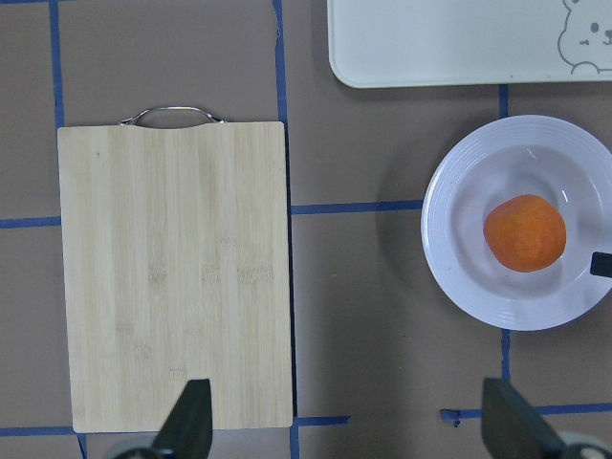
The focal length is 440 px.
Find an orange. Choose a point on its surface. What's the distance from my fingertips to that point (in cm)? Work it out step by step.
Where the fingertips would meet: at (342, 389), depth ≈ 16.0 cm
Orange: at (523, 229), depth ≈ 42.2 cm
Forward = object depth - fingertip depth = 42.2 - 16.0 = 26.2 cm
Right of the fingertips ≈ 19.2 cm
Down from the fingertips ≈ -5.8 cm
Distance = √(forward² + right² + down²) = √(26.2² + 19.2² + (-5.8)²) = 33.0 cm
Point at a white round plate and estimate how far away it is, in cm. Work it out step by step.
Location: (545, 157)
Opposite edges: (516, 117), (516, 329)
Size in pixels = 329 - 117 = 212 px
True size ≈ 22.1 cm
Distance from the camera = focal length × true size / size in pixels = 440 × 22.1 / 212 = 45.9 cm
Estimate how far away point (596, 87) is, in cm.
48.0
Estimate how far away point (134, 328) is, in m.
0.473
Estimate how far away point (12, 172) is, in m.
0.477
